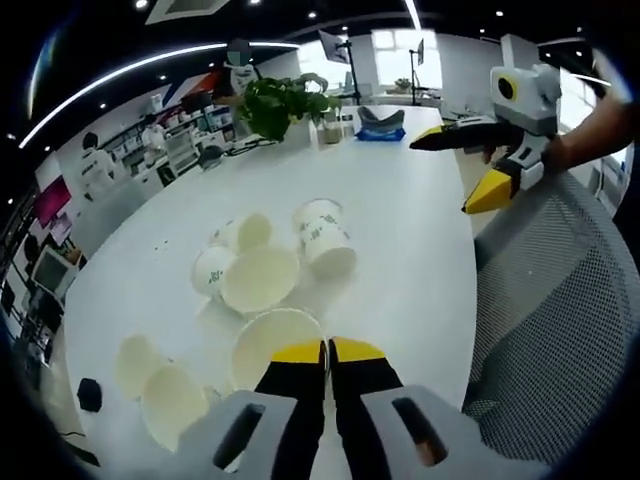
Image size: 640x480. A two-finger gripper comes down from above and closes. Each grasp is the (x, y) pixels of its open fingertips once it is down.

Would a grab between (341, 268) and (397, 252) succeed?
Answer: No

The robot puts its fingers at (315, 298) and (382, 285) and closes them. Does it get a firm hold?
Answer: No

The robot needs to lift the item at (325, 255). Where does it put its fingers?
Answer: [[292, 245], [354, 228]]

